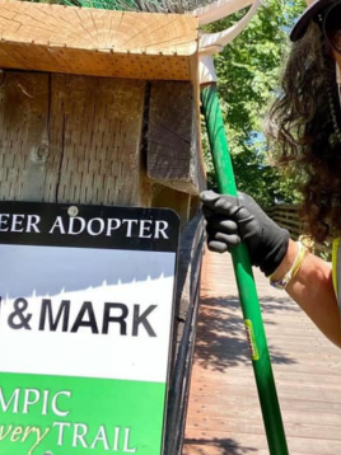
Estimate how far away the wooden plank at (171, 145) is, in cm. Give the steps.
Edge pixels: (173, 81), (176, 190)
Physical size: about 9.2 cm
Size in the image = sqrt((176 - 173)^2 + (190 - 81)^2) = 109 px
Focal length: about 680 px
Distance = focal length * physical size / size in the image = 680 * 9.2 / 109 = 57.4 cm
